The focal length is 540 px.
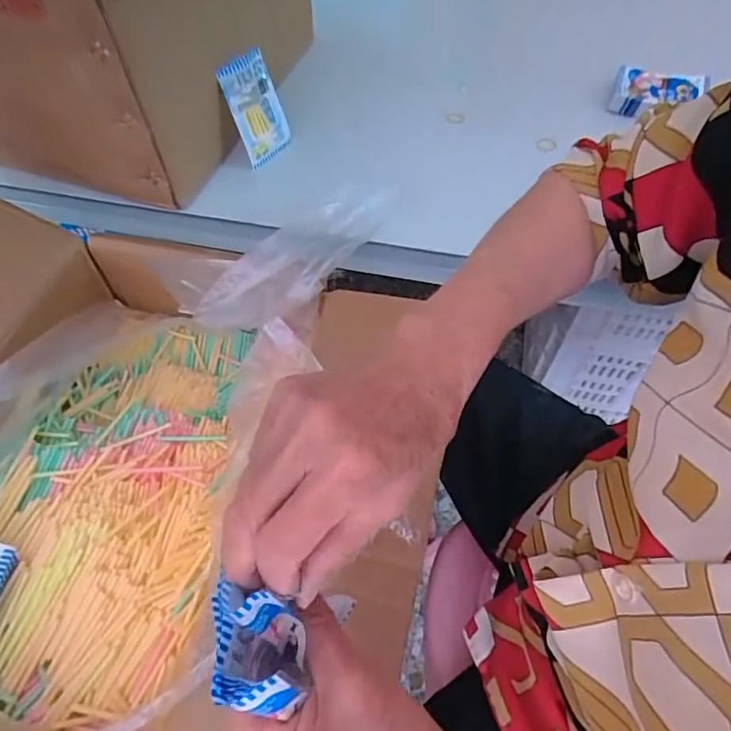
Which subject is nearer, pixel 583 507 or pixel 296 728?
pixel 296 728

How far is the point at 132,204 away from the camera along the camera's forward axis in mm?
613

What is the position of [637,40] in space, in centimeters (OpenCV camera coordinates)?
(69.6, -83.5, 138.5)

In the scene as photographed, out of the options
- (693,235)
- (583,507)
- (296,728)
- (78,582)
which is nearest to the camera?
(296,728)

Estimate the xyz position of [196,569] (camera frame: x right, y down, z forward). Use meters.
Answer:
(-0.125, 0.151, 0.400)

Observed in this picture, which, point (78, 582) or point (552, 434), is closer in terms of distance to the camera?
point (78, 582)

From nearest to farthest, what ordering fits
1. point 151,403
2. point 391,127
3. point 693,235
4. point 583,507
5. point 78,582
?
point 693,235 → point 583,507 → point 78,582 → point 151,403 → point 391,127

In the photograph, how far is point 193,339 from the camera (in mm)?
610

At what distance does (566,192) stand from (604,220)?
0.096 ft

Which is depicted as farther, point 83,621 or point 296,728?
point 83,621

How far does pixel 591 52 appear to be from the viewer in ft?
4.582

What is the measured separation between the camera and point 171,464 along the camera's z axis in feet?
1.567

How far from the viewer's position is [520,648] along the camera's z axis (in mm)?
398

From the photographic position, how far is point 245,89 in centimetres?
58.5

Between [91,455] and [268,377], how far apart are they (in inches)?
7.13

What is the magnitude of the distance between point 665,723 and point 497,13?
140.1cm

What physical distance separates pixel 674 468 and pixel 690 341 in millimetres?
69

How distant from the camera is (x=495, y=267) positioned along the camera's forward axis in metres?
0.300

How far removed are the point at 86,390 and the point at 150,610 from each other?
0.261 meters

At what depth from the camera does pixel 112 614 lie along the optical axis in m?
0.382

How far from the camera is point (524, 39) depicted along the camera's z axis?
1319 millimetres

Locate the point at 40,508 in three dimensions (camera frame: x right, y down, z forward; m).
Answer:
(-0.261, 0.115, 0.433)

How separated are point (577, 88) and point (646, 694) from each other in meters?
1.619
